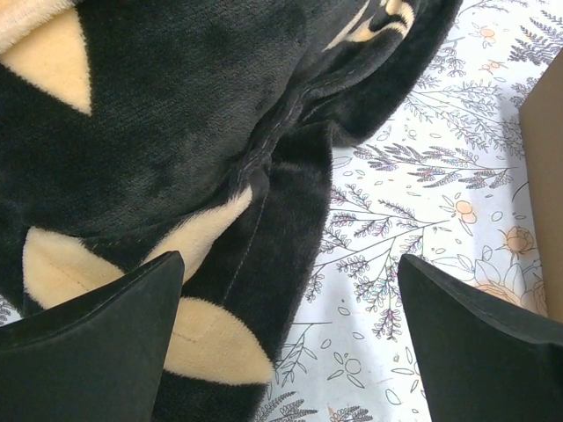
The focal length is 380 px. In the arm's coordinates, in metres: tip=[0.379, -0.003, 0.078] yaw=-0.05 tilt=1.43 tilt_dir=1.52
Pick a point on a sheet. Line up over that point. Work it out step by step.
Sheet: at (432, 200)
Where the gripper would land: (291, 314)
Gap right in the picture: about 0.091 m
Gap up in the picture: about 0.077 m
Picture right, in the arm's axes = (cos(yaw), sin(yaw)) = (cos(-0.05), sin(-0.05)) = (0.999, -0.050)
Picture up, in the arm's axes = (-sin(yaw), cos(yaw)) = (0.050, 0.999)
Move = gap right * picture right + gap up * picture up = 0.091 * (0.999, -0.050) + 0.077 * (0.050, 0.999) = (0.095, 0.072) m
New position = tip + move = (0.379, -0.003) + (0.095, 0.072) = (0.474, 0.069) m
Length of the move = sqrt(0.095^2 + 0.072^2) = 0.119 m
Lined up before moving (within 0.02 m)? 0.119 >= 0.02, so no
